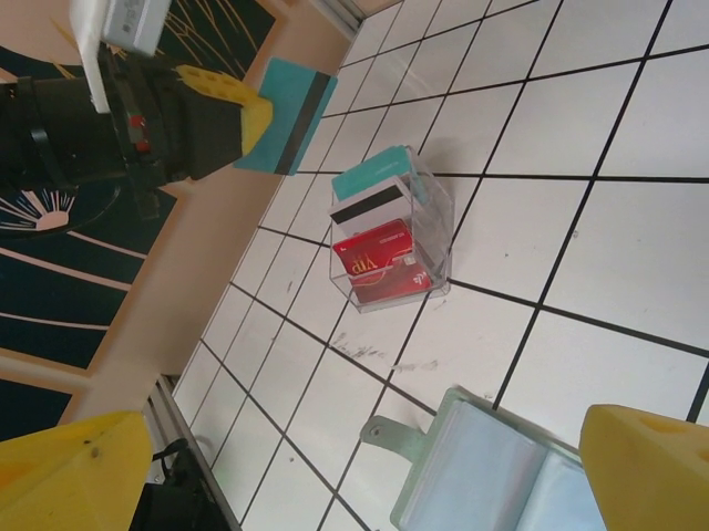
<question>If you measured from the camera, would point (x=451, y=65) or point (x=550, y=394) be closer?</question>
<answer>Comparing point (x=451, y=65) and point (x=550, y=394), the smaller distance from the camera belongs to point (x=550, y=394).</answer>
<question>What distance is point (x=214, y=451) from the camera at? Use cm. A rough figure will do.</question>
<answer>Measured from the camera, point (x=214, y=451) is 52 cm away.</answer>
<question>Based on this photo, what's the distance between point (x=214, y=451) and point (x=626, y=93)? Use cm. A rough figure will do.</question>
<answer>Point (x=214, y=451) and point (x=626, y=93) sit about 54 cm from each other.</answer>
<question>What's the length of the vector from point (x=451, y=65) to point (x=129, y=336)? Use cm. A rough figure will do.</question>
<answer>A string stretched from point (x=451, y=65) to point (x=129, y=336) would measure 62 cm.</answer>
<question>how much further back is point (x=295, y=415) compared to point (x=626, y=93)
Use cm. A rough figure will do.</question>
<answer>The camera's distance to point (x=295, y=415) is greater than its distance to point (x=626, y=93) by 13 cm.</answer>
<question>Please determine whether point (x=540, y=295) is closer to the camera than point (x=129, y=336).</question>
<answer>yes</answer>
